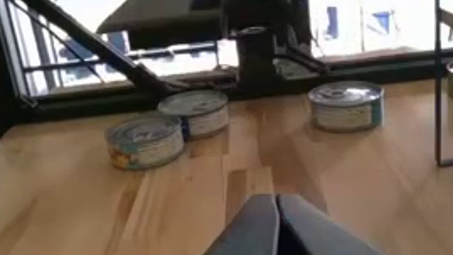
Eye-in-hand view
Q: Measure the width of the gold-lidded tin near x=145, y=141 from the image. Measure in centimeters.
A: 8.1 cm.
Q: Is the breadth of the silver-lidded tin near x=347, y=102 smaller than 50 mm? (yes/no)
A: No.
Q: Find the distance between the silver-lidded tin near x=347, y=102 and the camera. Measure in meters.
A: 0.606 m.
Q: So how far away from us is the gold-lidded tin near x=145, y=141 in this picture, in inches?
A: 22.8 in.
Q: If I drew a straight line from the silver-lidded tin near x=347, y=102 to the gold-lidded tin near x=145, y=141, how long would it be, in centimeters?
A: 22.5 cm.
